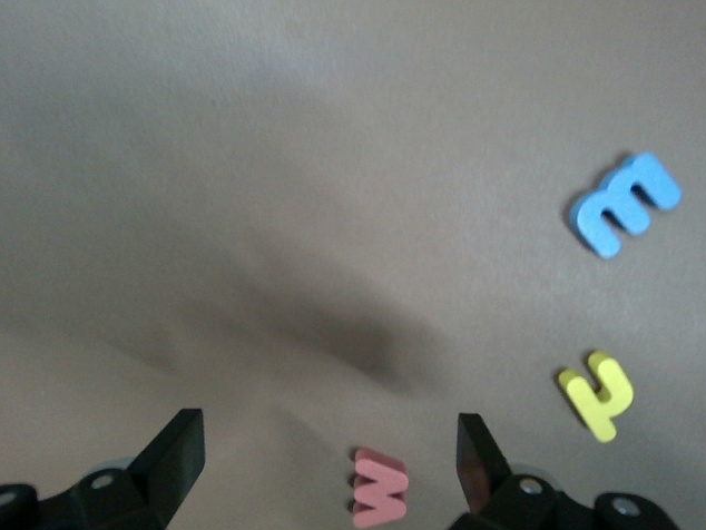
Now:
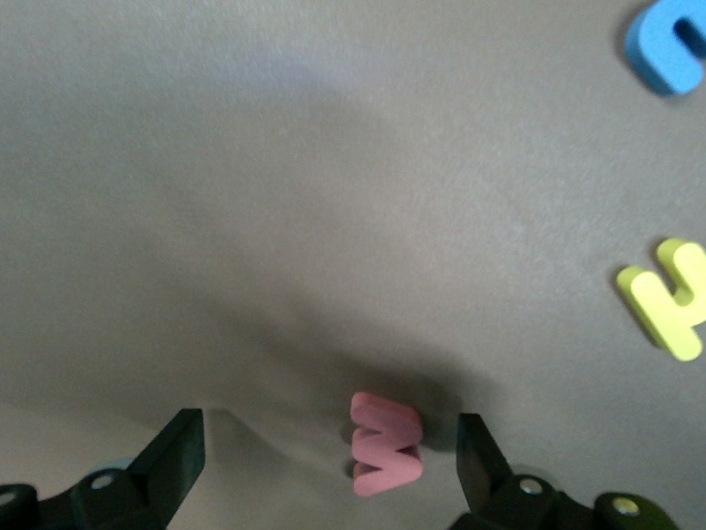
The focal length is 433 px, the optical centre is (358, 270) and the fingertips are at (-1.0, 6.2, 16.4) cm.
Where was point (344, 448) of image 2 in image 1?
[347, 490]
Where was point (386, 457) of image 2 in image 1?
[380, 499]
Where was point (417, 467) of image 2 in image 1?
[402, 508]
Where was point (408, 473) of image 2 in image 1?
[395, 513]
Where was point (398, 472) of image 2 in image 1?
[388, 511]
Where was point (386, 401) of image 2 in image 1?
[382, 458]
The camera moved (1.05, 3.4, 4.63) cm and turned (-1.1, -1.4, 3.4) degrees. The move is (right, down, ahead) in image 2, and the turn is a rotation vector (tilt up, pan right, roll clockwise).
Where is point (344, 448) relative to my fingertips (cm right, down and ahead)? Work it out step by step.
In image 1: (347, 490)
Lens distortion: small
With the camera's turn undone = (347, 490) rotated by (1.1, 1.4, -3.4) degrees = (370, 480)
Shift in y = 480 - 448 = 32 px
Pixels from centre = 480 - 270 = 210 px
Depth = (focal length · move down - pixels from centre · move ahead) / shift = (433 · 3.4 - 210 · 4.63) / 32 = (1472.2 - 972.3) / 32 = 499.9 / 32 = 15.6 cm
Right of the camera = (x - centre x) · depth / focal length = (344 - 358) · 15.6 / 433 = -0.5 cm
Down from the camera = (y - centre y) · depth / focal length = (448 - 270) · 15.6 / 433 = 6.4 cm
Offset = (right, down, depth) - fingertips = (-0.5, 6.4, 15.6) - (-1.0, 6.2, 16.4) = (0.5, 0.2, -0.8) cm
Between the fingers? yes
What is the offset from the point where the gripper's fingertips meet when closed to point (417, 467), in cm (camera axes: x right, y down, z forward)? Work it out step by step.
In image 1: (402, 508)
Lens distortion: small
With the camera's turn undone = (402, 508) rotated by (1.1, 1.4, -3.4) degrees = (426, 495)
Shift in y = 495 - 467 = 28 px
Pixels from centre = 495 - 270 = 225 px
Depth = (focal length · move down - pixels from centre · move ahead) / shift = (433 · 3.4 - 225 · 4.63) / 28 = (1472.2 - 1041.75) / 28 = 430.45 / 28 = 15.4 cm
Right of the camera = (x - centre x) · depth / focal length = (417 - 358) · 15.4 / 433 = 2.1 cm
Down from the camera = (y - centre y) · depth / focal length = (467 - 270) · 15.4 / 433 = 7.0 cm
Offset = (right, down, depth) - fingertips = (2.1, 7.0, 15.4) - (-1.0, 6.2, 16.4) = (3.1, 0.8, -1.0) cm
Between the fingers? maybe
